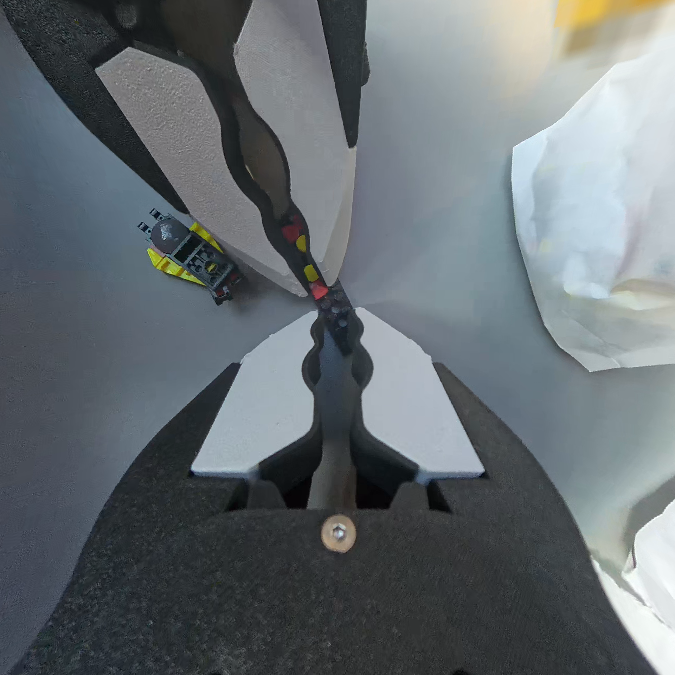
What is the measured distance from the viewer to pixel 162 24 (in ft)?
0.268

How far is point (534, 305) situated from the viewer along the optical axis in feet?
0.525

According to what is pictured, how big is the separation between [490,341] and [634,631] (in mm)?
154

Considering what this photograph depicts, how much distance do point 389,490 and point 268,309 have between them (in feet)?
0.340

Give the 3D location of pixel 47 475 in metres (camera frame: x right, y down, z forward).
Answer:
(-0.133, 0.064, 0.131)

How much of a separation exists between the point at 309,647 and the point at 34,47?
0.483 feet

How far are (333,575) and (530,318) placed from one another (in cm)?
16.6

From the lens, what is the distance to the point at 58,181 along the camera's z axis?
14.1 cm

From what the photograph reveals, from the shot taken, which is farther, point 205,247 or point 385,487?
point 205,247

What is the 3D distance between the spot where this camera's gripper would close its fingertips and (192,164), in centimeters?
8.3

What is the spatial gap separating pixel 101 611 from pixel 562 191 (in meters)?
0.197

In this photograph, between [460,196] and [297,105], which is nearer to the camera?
[297,105]

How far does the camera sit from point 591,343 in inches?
5.50

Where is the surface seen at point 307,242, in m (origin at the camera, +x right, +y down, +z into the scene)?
(-0.012, -0.039, 0.114)

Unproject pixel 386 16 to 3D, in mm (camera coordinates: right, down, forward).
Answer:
(28, -187, 165)

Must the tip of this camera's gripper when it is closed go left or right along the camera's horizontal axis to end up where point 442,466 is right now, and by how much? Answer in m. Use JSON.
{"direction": "right", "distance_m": 0.024}

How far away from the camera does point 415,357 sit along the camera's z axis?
0.097 metres

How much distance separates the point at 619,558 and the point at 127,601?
22.8 centimetres

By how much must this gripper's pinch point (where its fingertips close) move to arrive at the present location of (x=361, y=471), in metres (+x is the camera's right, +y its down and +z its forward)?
(0.007, 0.046, -0.067)

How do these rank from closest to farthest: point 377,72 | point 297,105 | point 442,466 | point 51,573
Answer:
1. point 442,466
2. point 297,105
3. point 51,573
4. point 377,72

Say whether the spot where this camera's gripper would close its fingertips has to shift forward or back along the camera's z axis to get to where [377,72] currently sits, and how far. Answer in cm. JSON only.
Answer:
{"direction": "forward", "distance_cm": 1.8}

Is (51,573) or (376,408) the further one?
(51,573)

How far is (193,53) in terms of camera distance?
9.1cm

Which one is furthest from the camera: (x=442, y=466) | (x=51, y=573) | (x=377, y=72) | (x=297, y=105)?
(x=377, y=72)

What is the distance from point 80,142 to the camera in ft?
0.469

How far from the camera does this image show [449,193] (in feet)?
0.527

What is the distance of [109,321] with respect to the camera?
0.454 feet
